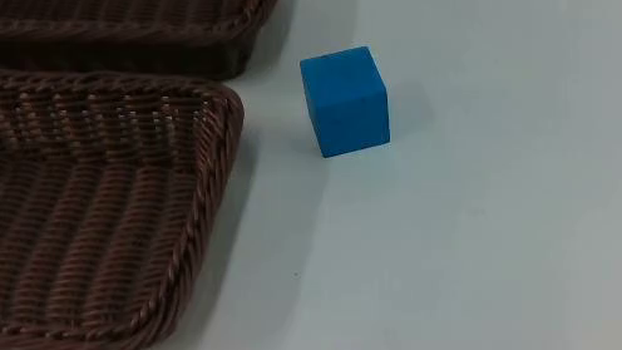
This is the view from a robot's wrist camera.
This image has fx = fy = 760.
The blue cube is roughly 2.0 inches across.
